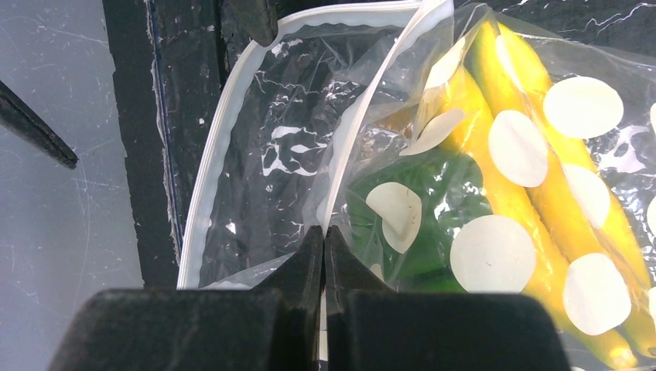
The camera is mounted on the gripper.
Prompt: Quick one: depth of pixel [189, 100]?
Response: 29.6 cm

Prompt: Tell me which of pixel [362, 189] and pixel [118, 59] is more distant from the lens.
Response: Pixel [118, 59]

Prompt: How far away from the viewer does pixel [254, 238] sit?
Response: 29.2 cm

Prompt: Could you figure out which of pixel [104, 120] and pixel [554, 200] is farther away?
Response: Pixel [104, 120]

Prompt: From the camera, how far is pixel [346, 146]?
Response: 12.2 cm

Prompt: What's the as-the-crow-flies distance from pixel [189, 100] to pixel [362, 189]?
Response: 22.6 cm

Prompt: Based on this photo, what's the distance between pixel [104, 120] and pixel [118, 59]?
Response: 6.2 cm

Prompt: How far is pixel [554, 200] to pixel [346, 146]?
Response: 7.9 cm

